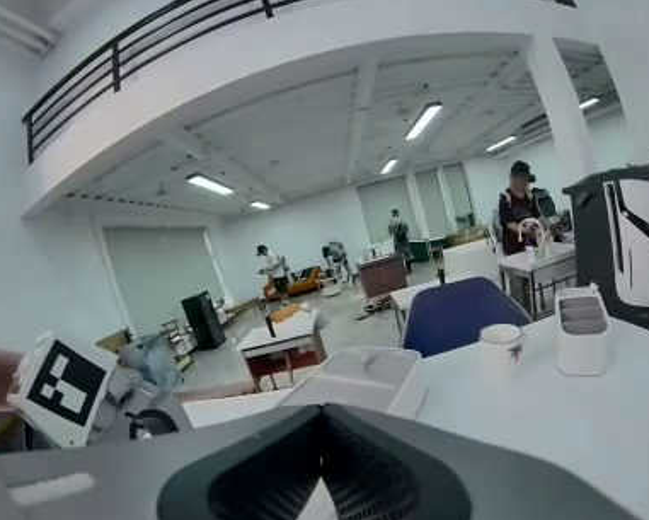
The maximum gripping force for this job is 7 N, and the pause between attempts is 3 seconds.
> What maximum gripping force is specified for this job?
The specified maximum gripping force is 7 N.
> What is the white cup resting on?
The white cup is resting on a white table.
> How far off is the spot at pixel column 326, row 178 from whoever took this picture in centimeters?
496 centimeters
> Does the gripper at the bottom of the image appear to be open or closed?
The gripper appears to be closed, as its two jaws meet at the centre.
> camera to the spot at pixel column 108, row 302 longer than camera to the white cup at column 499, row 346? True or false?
True
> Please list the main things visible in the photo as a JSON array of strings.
["gripper", "white cup", "white tables", "blue chair", "white tray", "white container with compartments", "black-and-white marker", "people", "ceiling lights", "black railing"]
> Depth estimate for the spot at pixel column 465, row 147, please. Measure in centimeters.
472 centimeters
